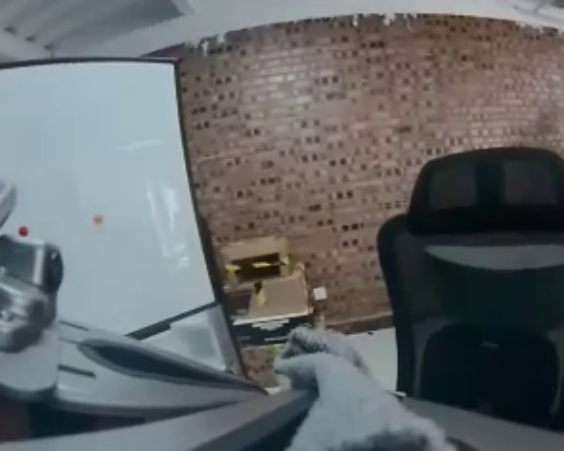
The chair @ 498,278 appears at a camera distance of 46 centimeters.
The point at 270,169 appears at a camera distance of 201 centimeters.
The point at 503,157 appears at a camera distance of 42 centimeters.
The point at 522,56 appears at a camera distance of 163 centimeters.
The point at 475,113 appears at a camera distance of 176 centimeters.
